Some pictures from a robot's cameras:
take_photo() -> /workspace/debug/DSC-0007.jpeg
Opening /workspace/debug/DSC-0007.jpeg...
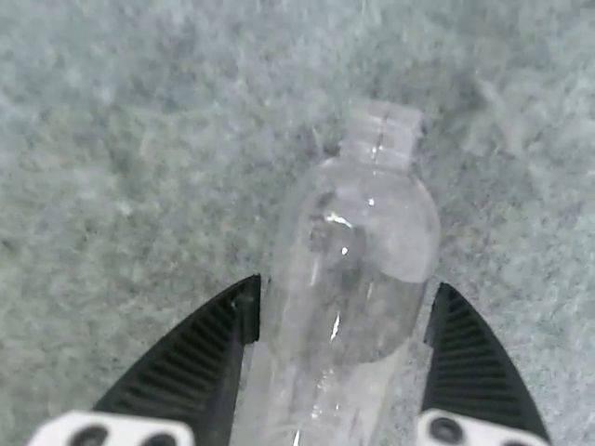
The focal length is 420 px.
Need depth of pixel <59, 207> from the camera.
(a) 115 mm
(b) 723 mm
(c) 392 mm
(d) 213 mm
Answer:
a
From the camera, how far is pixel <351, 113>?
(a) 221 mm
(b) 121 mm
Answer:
b
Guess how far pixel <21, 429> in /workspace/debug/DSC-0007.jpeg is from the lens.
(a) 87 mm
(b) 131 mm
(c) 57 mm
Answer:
b
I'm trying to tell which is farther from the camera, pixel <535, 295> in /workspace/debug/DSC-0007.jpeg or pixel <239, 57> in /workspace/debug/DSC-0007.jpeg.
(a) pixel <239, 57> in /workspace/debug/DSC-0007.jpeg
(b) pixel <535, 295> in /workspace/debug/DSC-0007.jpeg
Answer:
b
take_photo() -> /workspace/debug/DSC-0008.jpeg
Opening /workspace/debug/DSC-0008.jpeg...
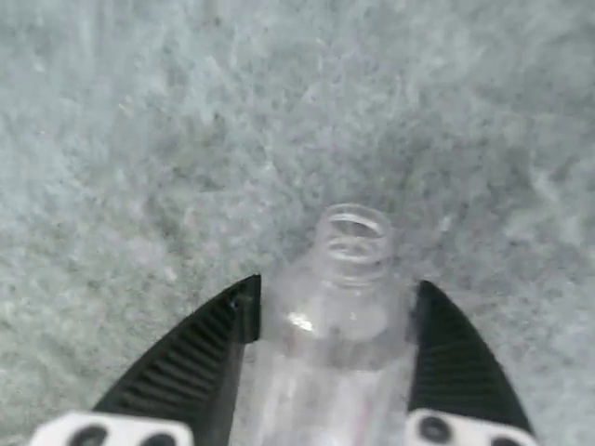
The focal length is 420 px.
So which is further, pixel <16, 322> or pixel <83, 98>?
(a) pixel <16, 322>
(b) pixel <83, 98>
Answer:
a
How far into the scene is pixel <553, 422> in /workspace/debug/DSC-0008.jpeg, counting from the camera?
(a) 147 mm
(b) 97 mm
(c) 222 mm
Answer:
a
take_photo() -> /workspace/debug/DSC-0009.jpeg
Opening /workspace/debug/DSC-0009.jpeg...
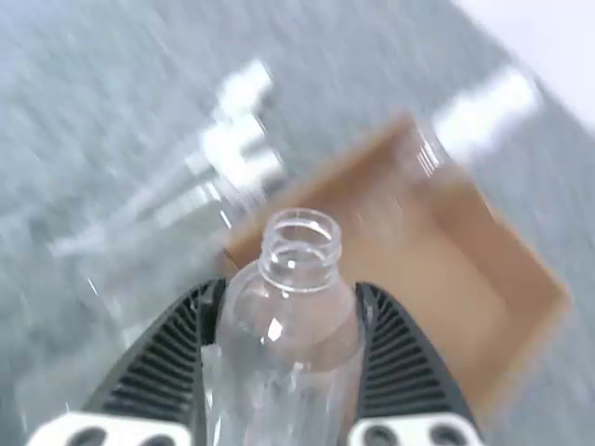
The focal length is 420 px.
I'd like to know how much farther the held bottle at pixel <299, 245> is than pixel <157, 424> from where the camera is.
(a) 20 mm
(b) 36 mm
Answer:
b
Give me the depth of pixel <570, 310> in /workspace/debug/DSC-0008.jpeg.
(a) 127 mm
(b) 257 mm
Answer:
a
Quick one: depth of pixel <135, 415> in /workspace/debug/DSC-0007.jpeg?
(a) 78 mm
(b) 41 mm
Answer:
a
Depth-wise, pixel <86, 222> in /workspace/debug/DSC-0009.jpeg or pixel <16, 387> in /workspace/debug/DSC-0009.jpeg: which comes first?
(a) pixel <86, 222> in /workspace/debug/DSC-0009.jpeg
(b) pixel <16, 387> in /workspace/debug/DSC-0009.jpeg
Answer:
b
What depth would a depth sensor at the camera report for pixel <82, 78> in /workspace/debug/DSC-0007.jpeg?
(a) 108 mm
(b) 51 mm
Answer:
a
